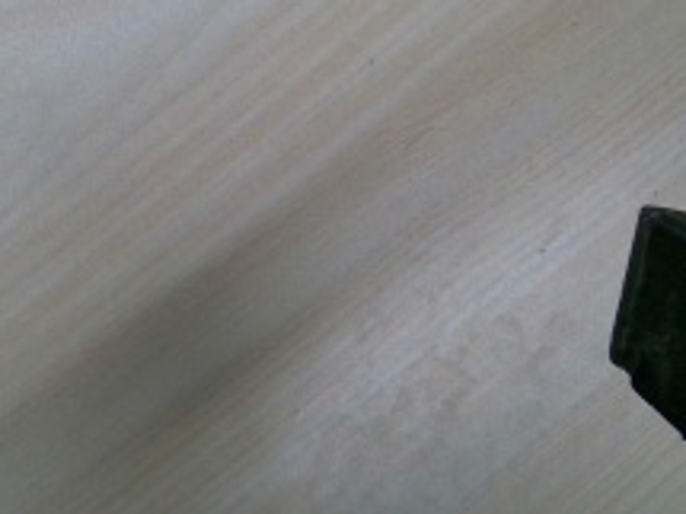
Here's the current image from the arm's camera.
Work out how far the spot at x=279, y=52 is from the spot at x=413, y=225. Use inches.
Approx. 2.1 inches.
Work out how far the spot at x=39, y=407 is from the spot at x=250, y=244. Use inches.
Approx. 2.3 inches.
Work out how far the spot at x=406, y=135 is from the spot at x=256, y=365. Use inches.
Approx. 2.6 inches.
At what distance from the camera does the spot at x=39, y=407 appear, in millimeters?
Approx. 145 millimeters.
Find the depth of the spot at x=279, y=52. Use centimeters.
Approx. 16.4 centimeters.
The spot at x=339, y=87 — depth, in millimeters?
Approx. 167 millimeters.
